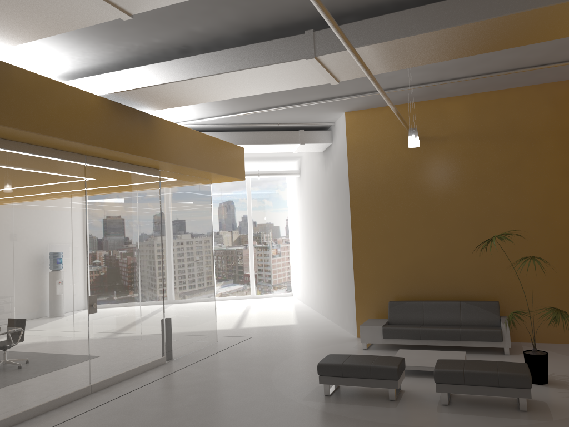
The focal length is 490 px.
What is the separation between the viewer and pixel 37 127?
5.57m

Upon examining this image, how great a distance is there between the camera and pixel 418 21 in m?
5.16

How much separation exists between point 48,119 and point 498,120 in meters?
7.34

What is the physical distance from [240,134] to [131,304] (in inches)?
185

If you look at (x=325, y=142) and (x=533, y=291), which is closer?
(x=533, y=291)

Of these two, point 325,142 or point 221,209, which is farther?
point 221,209

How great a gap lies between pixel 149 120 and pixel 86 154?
1.11m

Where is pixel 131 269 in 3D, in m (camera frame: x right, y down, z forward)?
(-2.38, 0.87, 7.65)

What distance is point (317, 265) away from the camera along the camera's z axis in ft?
43.5

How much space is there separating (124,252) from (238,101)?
3.33m

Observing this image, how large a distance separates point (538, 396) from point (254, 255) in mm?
12501

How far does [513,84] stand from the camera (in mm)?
8623

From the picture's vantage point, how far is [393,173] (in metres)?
9.55

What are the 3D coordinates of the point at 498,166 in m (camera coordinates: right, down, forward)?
(3.84, -0.84, 8.85)

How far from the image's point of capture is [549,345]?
27.2 ft

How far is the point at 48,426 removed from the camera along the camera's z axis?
5.54m

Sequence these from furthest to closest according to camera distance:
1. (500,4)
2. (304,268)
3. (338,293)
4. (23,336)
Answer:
1. (304,268)
2. (338,293)
3. (23,336)
4. (500,4)

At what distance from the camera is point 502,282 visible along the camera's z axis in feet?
28.7

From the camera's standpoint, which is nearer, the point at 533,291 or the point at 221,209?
the point at 533,291

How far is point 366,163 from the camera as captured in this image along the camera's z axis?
32.0 feet

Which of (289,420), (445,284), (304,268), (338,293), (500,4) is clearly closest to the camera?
(500,4)

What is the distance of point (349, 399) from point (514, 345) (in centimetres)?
398

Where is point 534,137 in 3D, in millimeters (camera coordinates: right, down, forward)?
(4395, -1342, 8652)
